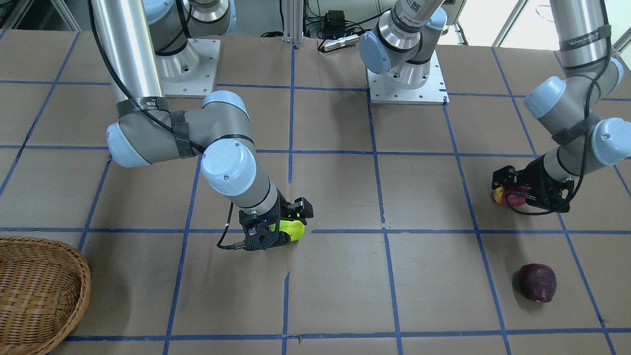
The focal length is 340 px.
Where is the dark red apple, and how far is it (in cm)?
(538, 281), 75.1 cm
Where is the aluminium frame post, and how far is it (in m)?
(292, 10), 1.088 m
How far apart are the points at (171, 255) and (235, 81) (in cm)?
57.6
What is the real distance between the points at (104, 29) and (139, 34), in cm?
4.8
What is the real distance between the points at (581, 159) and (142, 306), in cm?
93.4
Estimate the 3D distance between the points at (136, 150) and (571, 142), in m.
0.762
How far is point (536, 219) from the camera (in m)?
0.901
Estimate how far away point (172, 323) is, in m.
0.736
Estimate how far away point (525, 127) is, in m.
1.051
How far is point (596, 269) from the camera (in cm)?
83.9
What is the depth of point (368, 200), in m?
0.906
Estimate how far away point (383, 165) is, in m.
0.960
